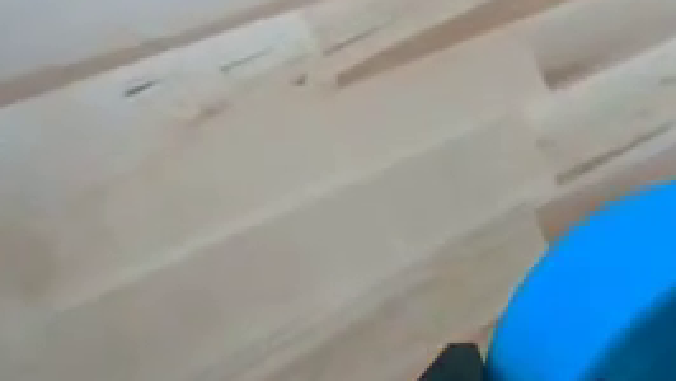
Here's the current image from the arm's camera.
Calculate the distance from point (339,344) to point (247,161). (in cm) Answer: ~9.4 centimetres.
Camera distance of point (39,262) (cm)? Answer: ~34.9 centimetres.
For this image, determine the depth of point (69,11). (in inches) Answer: ~14.8 inches.
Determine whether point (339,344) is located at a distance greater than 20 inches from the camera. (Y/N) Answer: N.
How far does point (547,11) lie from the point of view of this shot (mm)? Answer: ~456 millimetres.
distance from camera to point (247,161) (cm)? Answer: ~38.5 centimetres.
